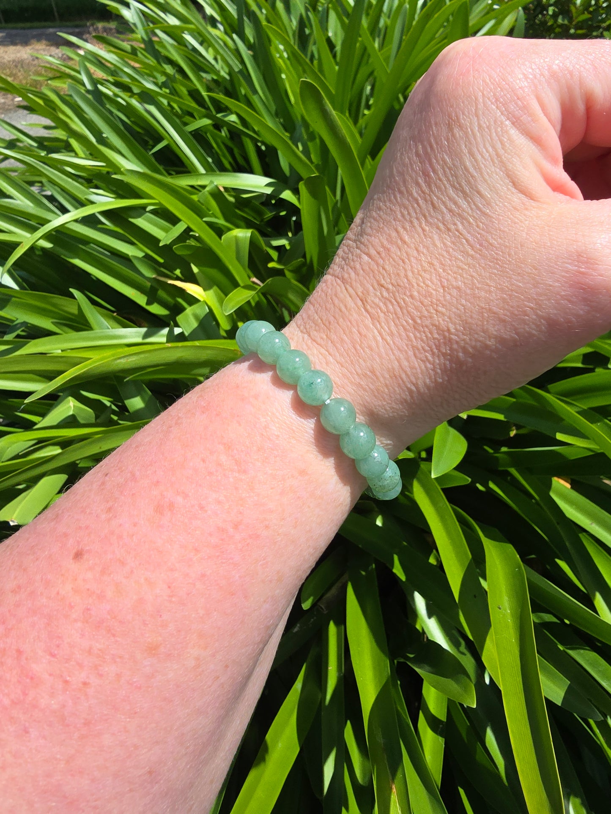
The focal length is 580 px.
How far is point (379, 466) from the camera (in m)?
0.162
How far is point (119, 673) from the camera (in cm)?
12.8
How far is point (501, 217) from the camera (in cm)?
15.0
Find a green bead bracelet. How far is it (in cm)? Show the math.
Position in the image: (330, 409)
Edge pixels: (248, 321), (400, 490)
Span in the image = √((400 − 248)² + (490 − 321)²) = 227 px
True span ≈ 6.3 cm
Depth = focal length × true span / span in the image = 580 × 6.3 / 227 = 16.1 cm
